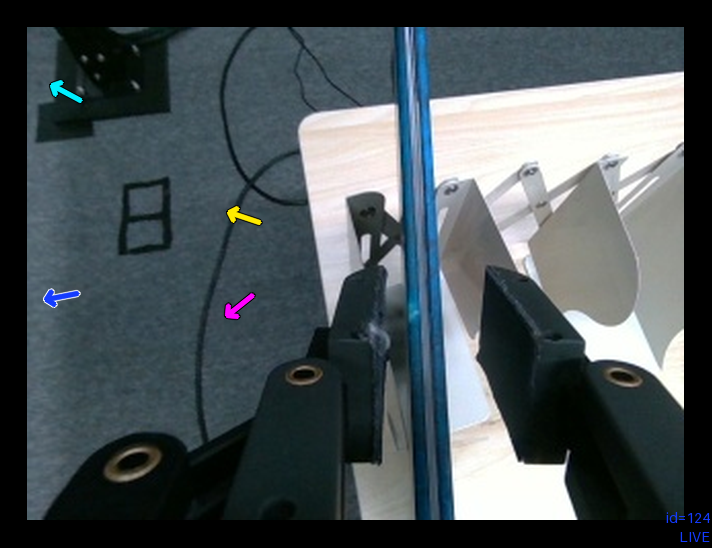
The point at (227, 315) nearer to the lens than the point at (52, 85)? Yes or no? Yes
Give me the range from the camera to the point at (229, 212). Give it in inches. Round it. 46 inches
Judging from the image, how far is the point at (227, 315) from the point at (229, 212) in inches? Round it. 11 inches
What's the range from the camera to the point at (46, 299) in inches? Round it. 43 inches
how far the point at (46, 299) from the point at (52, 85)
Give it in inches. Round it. 25 inches
